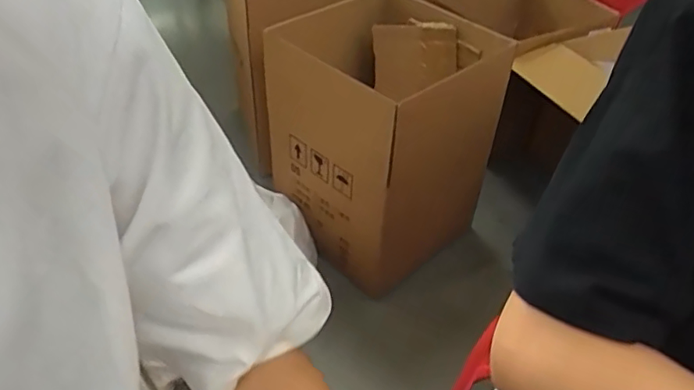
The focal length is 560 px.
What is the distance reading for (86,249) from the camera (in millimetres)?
234

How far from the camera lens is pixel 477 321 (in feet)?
4.100

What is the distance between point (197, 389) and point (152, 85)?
0.177 m

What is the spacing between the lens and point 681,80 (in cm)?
28.2

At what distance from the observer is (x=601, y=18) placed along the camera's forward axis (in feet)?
5.336

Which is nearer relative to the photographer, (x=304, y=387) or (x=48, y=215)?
(x=48, y=215)

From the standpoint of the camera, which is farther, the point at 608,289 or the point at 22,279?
the point at 608,289

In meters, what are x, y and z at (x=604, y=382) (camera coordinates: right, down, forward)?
(0.126, 0.092, 0.271)

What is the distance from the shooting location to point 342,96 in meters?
1.041

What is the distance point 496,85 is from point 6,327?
1.130m

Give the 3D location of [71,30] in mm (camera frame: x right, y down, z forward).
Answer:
(-100, -60, 210)

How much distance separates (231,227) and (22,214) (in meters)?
0.082

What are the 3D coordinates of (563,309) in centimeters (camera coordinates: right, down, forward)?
(11.3, 6.0, 29.1)

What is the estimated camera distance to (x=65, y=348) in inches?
10.20

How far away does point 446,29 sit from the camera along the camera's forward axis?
3.994 feet

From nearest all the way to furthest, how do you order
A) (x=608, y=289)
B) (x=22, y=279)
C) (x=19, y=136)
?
(x=19, y=136)
(x=22, y=279)
(x=608, y=289)

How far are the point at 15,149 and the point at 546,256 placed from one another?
250mm

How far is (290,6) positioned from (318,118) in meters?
0.295

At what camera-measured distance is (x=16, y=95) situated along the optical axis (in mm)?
199

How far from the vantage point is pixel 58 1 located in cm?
20.7

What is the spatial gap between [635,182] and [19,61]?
0.274 m

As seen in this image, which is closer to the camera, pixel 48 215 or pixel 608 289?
pixel 48 215

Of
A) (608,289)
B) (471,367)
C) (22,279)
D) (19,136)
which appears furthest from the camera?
(471,367)
